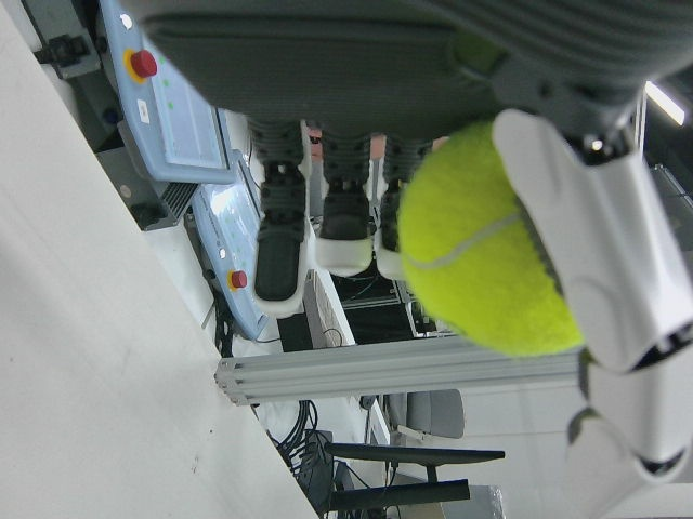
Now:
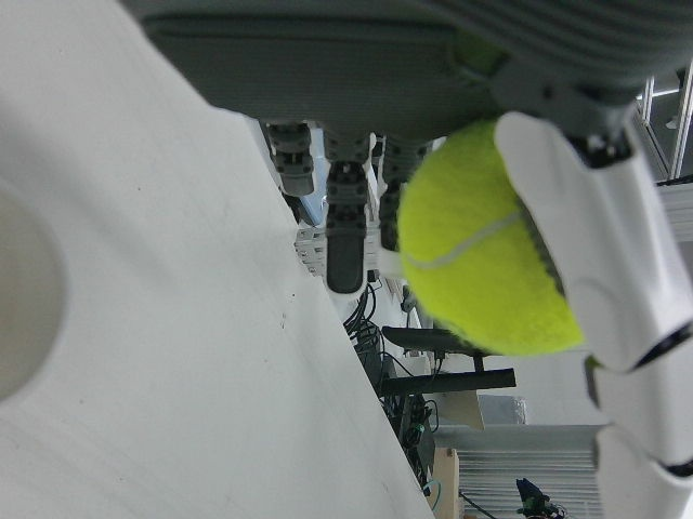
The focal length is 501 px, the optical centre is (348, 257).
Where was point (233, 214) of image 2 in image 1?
[135, 360]
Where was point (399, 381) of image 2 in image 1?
[351, 494]
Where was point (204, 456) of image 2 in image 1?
out of view
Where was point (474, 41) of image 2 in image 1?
on the gripper
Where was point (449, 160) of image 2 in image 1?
moved
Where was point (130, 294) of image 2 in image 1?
out of view
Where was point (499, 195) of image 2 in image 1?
moved
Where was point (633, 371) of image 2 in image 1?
on the gripper
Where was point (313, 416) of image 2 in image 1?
out of view
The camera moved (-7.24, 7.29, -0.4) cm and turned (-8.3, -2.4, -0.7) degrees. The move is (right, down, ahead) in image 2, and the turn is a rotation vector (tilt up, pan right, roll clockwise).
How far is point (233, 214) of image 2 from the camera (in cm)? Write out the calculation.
In image 1: (135, 360)
Lens distortion: small
Without the rotation = (135, 360) rotated by (8.3, 2.4, 0.7) degrees = (162, 283)
Shift in x = 162 − 233 = -71 px
Pixels from centre = 162 − 348 = -186 px
Depth = (focal length × move right − pixels from centre × move ahead) ÷ shift = (501 × (-7.24) − (-186) × (-0.4)) ÷ (-71) = (-3627.24 − 74.4) ÷ (-71) = -3701.64 ÷ (-71) = 52.1 cm
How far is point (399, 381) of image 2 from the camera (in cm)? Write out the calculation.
In image 1: (351, 494)
Lens distortion: small
Without the rotation = (351, 494) rotated by (8.3, 2.4, 0.7) degrees = (369, 411)
Shift in x = 369 − 399 = -30 px
Pixels from centre = 369 − 348 = 21 px
Depth = (focal length × move right − pixels from centre × move ahead) ÷ shift = (501 × (-7.24) − 21 × (-0.4)) ÷ (-30) = (-3627.24 − (-8.4)) ÷ (-30) = -3618.84 ÷ (-30) = 120.6 cm
